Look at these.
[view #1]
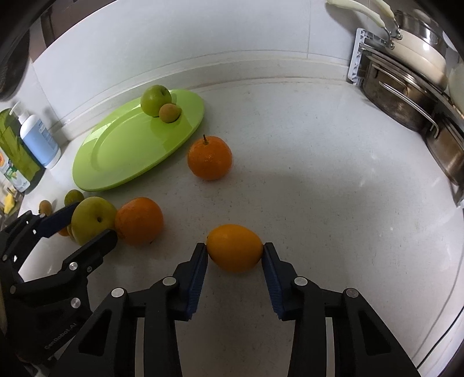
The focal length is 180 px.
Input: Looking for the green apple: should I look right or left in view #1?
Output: left
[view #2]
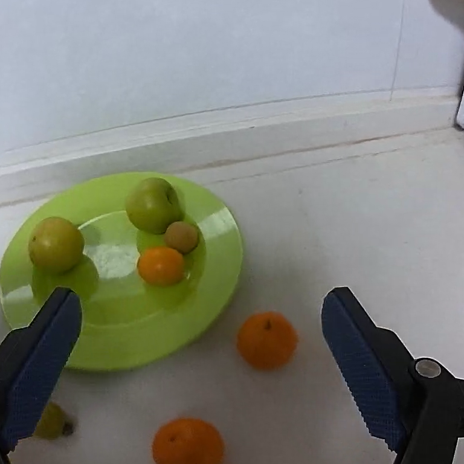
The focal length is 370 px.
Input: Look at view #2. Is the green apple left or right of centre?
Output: left
